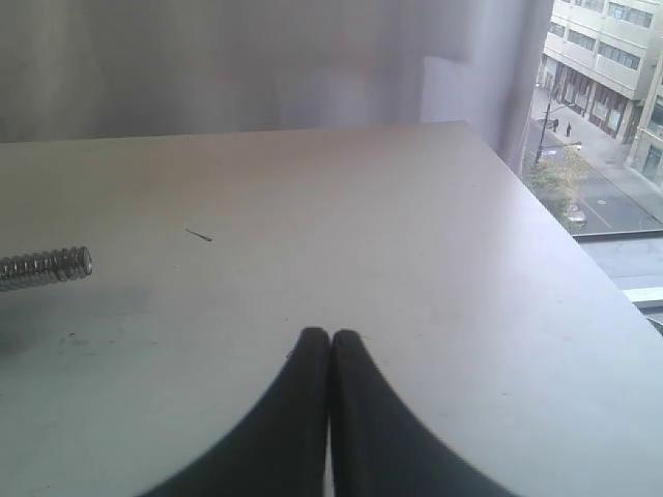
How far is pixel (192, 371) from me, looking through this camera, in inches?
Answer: It's 13.5 in away.
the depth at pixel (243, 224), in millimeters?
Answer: I'd say 508 mm.
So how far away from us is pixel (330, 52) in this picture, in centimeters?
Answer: Pixel (330, 52) sits about 68.9 cm away.
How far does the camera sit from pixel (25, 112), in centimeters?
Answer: I'd estimate 69.6 cm.
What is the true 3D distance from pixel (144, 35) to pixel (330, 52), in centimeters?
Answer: Estimated: 24.0 cm.
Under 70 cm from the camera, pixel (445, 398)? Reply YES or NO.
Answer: YES
